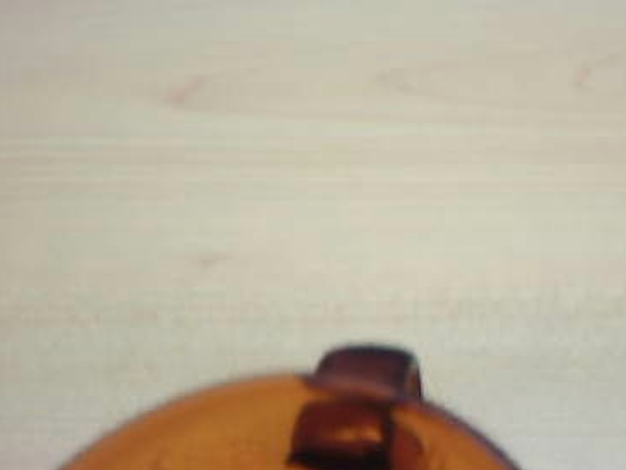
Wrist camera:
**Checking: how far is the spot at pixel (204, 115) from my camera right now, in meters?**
0.253 m.

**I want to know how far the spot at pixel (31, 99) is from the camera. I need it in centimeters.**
27.7 cm.

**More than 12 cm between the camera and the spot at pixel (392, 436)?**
No.

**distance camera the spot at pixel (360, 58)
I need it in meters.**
0.264 m.

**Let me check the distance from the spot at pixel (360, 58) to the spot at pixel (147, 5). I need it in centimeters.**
10.1 cm.

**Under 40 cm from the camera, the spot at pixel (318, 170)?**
Yes.

